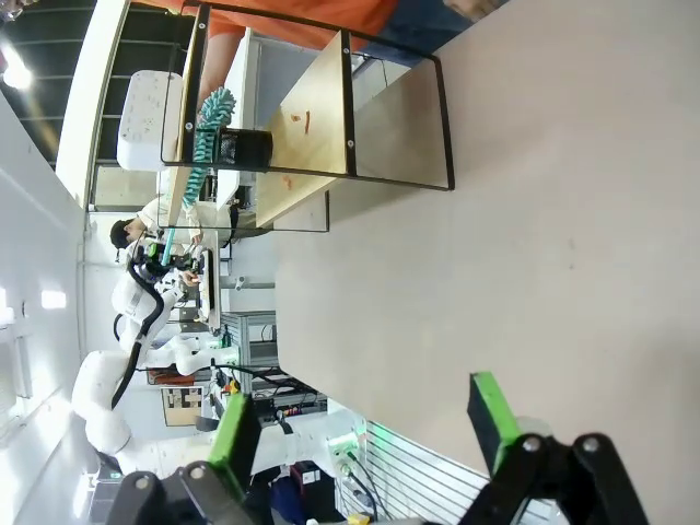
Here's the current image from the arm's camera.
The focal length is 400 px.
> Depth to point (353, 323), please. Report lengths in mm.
759 mm
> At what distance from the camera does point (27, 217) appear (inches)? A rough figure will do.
108 in
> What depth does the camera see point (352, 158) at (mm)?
436 mm
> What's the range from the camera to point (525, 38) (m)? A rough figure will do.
0.37 m
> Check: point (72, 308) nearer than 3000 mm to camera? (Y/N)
N
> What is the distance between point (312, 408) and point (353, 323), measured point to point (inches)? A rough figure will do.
79 in
